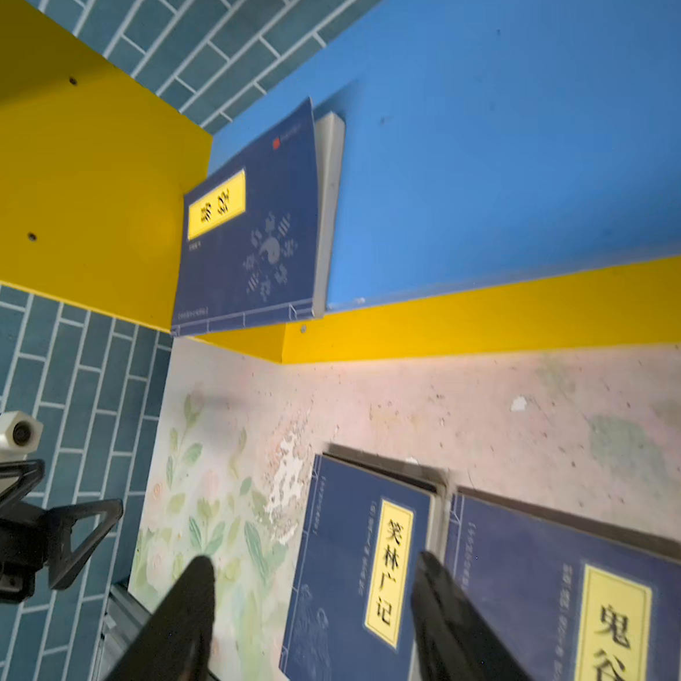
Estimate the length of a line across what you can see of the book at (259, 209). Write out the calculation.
Real span ≈ 13.8 cm
Edge pixels: (247, 327), (268, 129)
Span in pixels = sqrt((268 - 247)^2 + (327 - 129)^2) = 199 px
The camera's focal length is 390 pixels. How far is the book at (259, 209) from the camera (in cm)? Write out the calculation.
Distance = focal length * real span / span in pixels = 390 * 13.8 / 199 = 27.0 cm
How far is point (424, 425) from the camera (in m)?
0.34
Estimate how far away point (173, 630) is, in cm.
7.2
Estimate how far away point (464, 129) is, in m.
0.20
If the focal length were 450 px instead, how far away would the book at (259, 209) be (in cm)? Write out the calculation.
Distance = focal length * real span / span in pixels = 450 * 13.8 / 199 = 31.2 cm
